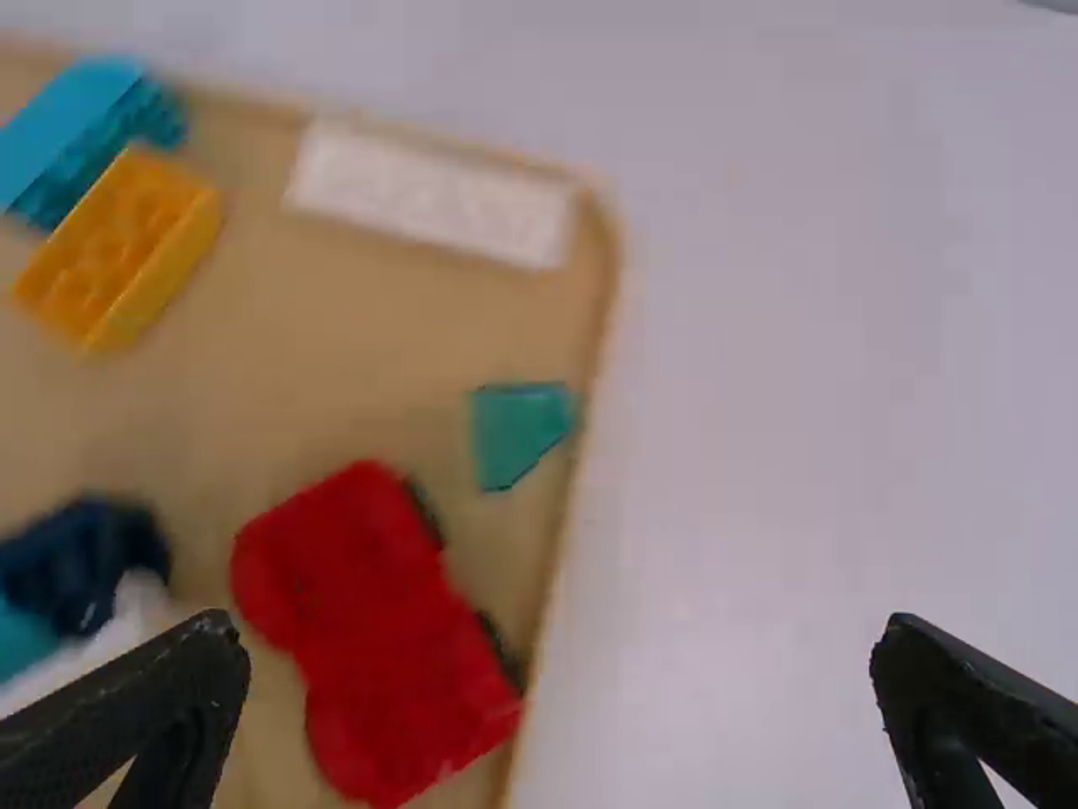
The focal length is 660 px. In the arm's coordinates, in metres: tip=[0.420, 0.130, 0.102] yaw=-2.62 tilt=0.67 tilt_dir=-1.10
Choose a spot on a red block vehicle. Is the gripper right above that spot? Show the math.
Red block vehicle: pixel (379, 632)
Going straight down, the gripper lands at: (540, 593)
Error right in the picture ≈ -0.047 m
Error up in the picture ≈ -0.009 m
Picture right, in the arm's axes = (cos(yaw), sin(yaw)) = (cos(-2.62), sin(-2.62)) = (-0.867, -0.498)
Picture up, in the arm's axes = (-sin(yaw), cos(yaw)) = (0.498, -0.867)
Move = error right × picture right + error up × picture up = -0.047 × (-0.867, -0.498) + (-0.009) × (0.498, -0.867) = (0.036, 0.031) m
Target = tip + move = (0.420, 0.130) + (0.036, 0.031) = (0.456, 0.161) m
Distance to move = √(0.036² + 0.031²) = 0.048 m
Lined up (within 0.02 m)? 0.048 ≥ 0.02, so no
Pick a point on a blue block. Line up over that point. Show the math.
Blue block: pixel (85, 137)
Going straight down, the gripper lands at: (540, 593)
Error right in the picture ≈ -0.146 m
Error up in the picture ≈ 0.144 m
Picture right, in the arm's axes = (cos(yaw), sin(yaw)) = (cos(-2.62), sin(-2.62)) = (-0.867, -0.498)
Picture up, in the arm's axes = (-sin(yaw), cos(yaw)) = (0.498, -0.867)
Move = error right × picture right + error up × picture up = -0.146 × (-0.867, -0.498) + 0.144 × (0.498, -0.867) = (0.198, -0.052) m
Target = tip + move = (0.420, 0.130) + (0.198, -0.052) = (0.618, 0.078) m
Distance to move = √(0.198² + (-0.052)²) = 0.205 m
Already lined up (within 0.02 m)? 0.205 ≥ 0.02, so no
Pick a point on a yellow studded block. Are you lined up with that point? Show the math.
Yellow studded block: pixel (118, 251)
Going straight down, the gripper lands at: (540, 593)
Error right in the picture ≈ -0.136 m
Error up in the picture ≈ 0.109 m
Picture right, in the arm's axes = (cos(yaw), sin(yaw)) = (cos(-2.62), sin(-2.62)) = (-0.867, -0.498)
Picture up, in the arm's axes = (-sin(yaw), cos(yaw)) = (0.498, -0.867)
Move = error right × picture right + error up × picture up = -0.136 × (-0.867, -0.498) + 0.109 × (0.498, -0.867) = (0.172, -0.027) m
Target = tip + move = (0.420, 0.130) + (0.172, -0.027) = (0.592, 0.103) m
Distance to move = √(0.172² + (-0.027)²) = 0.174 m
Lined up (within 0.02 m)? 0.174 ≥ 0.02, so no
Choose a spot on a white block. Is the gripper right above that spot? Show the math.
White block: pixel (433, 192)
Going straight down, the gripper lands at: (540, 593)
Error right in the picture ≈ -0.037 m
Error up in the picture ≈ 0.134 m
Picture right, in the arm's axes = (cos(yaw), sin(yaw)) = (cos(-2.62), sin(-2.62)) = (-0.867, -0.498)
Picture up, in the arm's axes = (-sin(yaw), cos(yaw)) = (0.498, -0.867)
Move = error right × picture right + error up × picture up = -0.037 × (-0.867, -0.498) + 0.134 × (0.498, -0.867) = (0.099, -0.098) m
Target = tip + move = (0.420, 0.130) + (0.099, -0.098) = (0.519, 0.032) m
Distance to move = √(0.099² + (-0.098)²) = 0.139 m
Lined up (within 0.02 m)? 0.139 ≥ 0.02, so no
